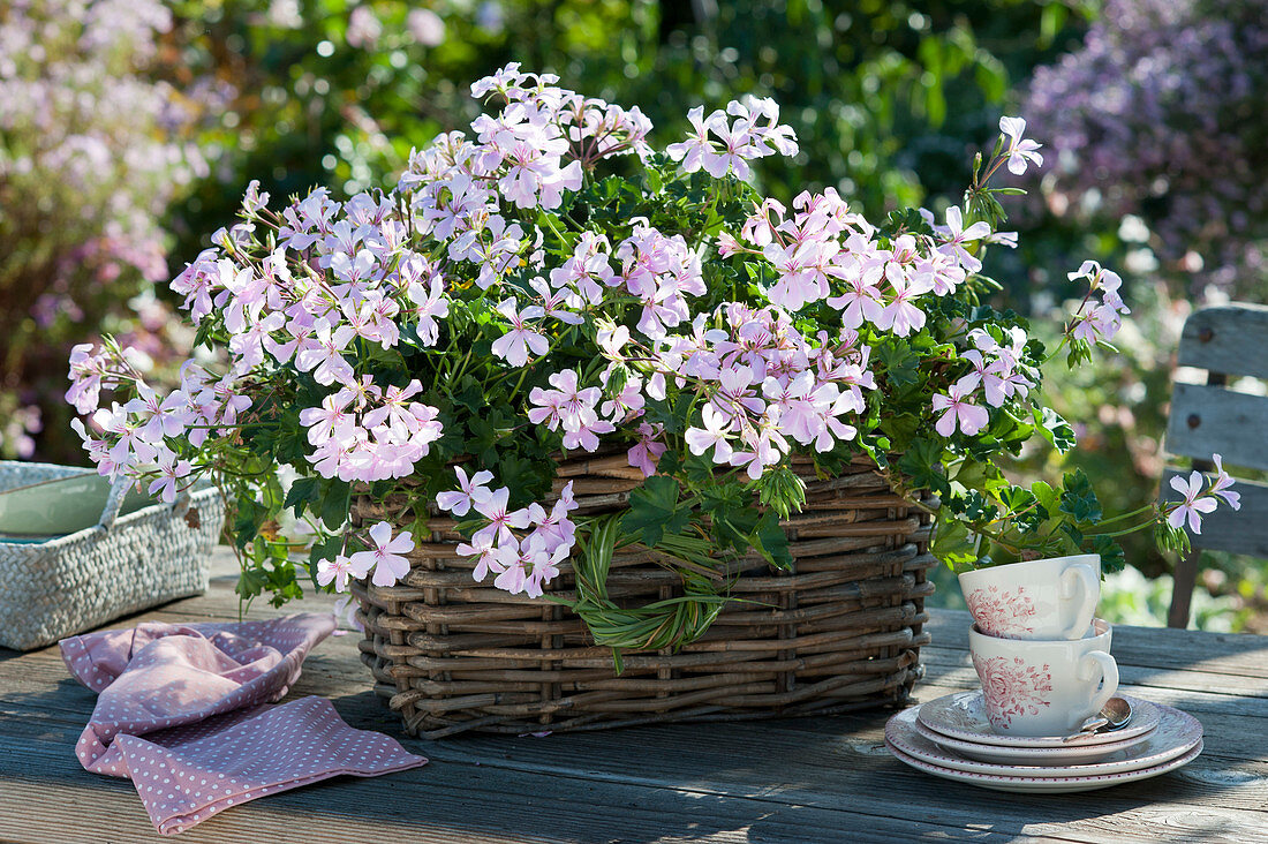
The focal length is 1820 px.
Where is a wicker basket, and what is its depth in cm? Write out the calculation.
Location: (712, 676)
Edges: (363, 655), (930, 589)
Size in pixels = sqrt((930 - 363)^2 + (655 - 589)^2) = 571 px
Real size: about 38.2 cm
Depth = focal length * real size / size in pixels = 1820 * 38.2 / 571 = 121.8 cm
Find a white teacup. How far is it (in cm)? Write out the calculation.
Location: (1043, 680)
Edges: (981, 684), (1117, 676)
Size in pixels = sqrt((1117 - 981)^2 + (684 - 676)^2) = 136 px
Real size: about 8.5 cm
Depth = focal length * real size / size in pixels = 1820 * 8.5 / 136 = 113.8 cm
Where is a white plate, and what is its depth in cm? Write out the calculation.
Location: (1118, 760)
Edges: (892, 745), (1200, 740)
Size in pixels = sqrt((1200 - 892)^2 + (745 - 740)^2) = 308 px
Real size: about 19.2 cm
Depth = focal length * real size / size in pixels = 1820 * 19.2 / 308 = 113.5 cm
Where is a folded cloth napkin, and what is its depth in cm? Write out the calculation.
Location: (216, 715)
Edges: (72, 671), (427, 760)
Size in pixels = sqrt((427 - 72)^2 + (760 - 671)^2) = 366 px
Real size: about 24.5 cm
Depth = focal length * real size / size in pixels = 1820 * 24.5 / 366 = 121.8 cm
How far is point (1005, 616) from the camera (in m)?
1.138
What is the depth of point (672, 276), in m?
1.091
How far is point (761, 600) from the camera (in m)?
1.213
